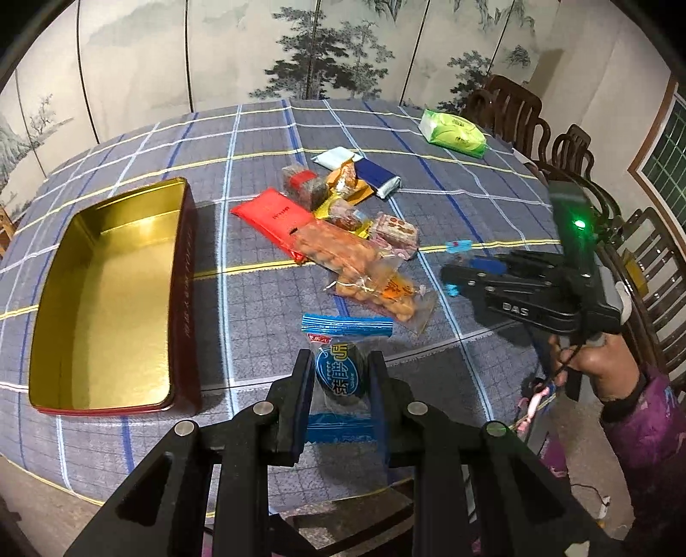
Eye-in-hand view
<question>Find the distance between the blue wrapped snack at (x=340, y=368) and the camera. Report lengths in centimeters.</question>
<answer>11cm or so.</answer>
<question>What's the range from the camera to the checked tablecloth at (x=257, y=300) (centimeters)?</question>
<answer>Around 22cm.</answer>
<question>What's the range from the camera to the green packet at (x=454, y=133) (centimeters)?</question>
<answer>I'd estimate 43cm.</answer>
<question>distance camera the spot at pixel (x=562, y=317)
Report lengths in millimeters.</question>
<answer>The camera is 138mm from the spot at pixel (x=562, y=317).</answer>
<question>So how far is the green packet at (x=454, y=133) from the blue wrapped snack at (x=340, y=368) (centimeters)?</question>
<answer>My estimate is 53cm.</answer>
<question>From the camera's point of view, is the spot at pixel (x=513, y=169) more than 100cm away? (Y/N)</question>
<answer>N</answer>
